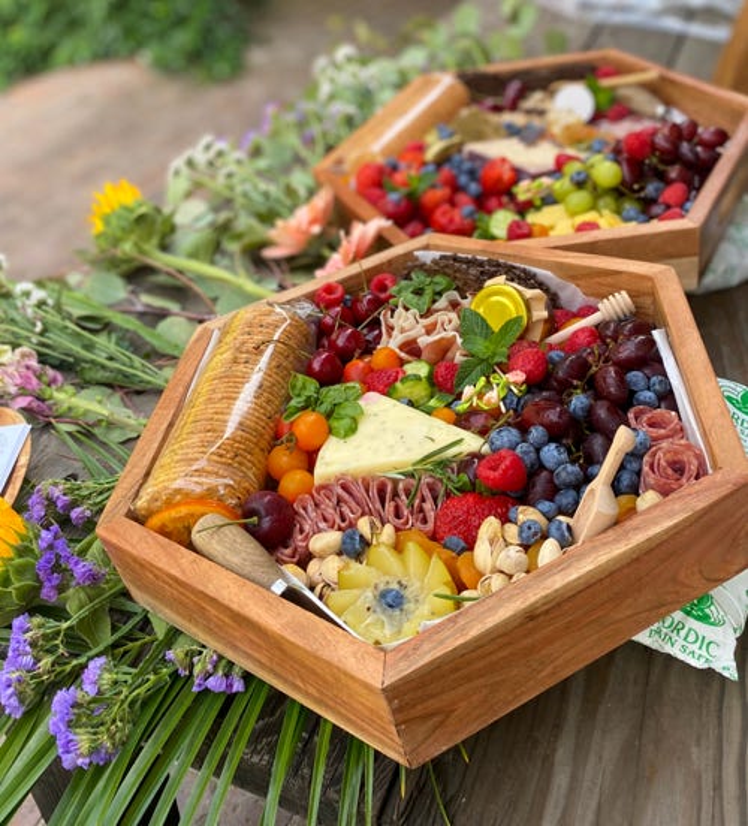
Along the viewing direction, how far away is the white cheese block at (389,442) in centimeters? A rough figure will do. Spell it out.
Seventy-one centimetres
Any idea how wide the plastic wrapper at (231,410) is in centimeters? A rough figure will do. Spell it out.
Five centimetres
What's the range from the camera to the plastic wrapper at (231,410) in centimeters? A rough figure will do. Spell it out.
Seventy-two centimetres
